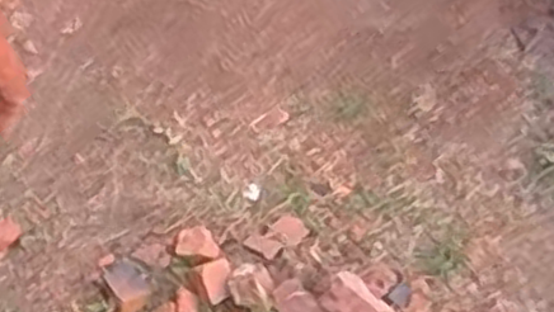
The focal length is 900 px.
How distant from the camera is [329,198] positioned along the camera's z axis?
3.924ft

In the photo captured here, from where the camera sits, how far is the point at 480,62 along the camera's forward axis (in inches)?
54.03

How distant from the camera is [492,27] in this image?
1.40 meters

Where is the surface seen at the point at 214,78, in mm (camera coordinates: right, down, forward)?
(-91, -112, 1301)

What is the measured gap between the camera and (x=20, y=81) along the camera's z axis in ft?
1.97

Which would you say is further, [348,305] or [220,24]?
[220,24]

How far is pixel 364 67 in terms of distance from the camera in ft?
4.33

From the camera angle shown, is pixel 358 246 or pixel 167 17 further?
pixel 167 17

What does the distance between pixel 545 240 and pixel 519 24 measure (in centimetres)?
38.0

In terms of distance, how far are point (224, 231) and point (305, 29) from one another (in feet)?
1.22

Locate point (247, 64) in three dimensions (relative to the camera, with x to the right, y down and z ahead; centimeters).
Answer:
(-4.4, -13.2, 130.7)

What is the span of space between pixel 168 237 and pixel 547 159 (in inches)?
20.27

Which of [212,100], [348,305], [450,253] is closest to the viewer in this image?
[348,305]

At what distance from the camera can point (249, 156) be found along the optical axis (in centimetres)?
123.5

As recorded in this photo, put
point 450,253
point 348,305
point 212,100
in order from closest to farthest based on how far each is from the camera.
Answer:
point 348,305 → point 450,253 → point 212,100

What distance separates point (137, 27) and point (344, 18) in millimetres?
315

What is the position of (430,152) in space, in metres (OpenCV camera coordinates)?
(0.206, -0.003, 1.241)

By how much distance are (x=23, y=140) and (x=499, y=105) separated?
0.68m

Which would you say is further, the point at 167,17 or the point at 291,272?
the point at 167,17

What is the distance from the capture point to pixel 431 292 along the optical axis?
112.6 cm

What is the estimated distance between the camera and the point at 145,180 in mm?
1204

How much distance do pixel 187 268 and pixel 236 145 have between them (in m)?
0.21

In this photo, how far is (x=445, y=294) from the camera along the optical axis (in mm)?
1123
